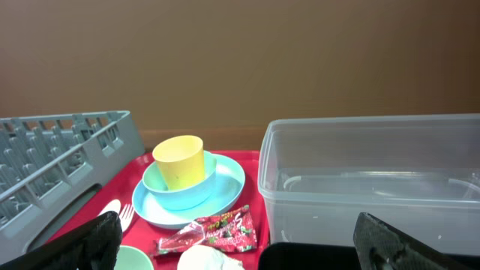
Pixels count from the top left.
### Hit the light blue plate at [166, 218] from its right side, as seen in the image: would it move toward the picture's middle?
no

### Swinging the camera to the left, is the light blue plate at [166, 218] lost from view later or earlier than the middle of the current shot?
later

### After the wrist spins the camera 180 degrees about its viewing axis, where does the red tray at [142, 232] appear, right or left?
right

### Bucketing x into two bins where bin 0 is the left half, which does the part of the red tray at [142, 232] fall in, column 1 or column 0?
column 0

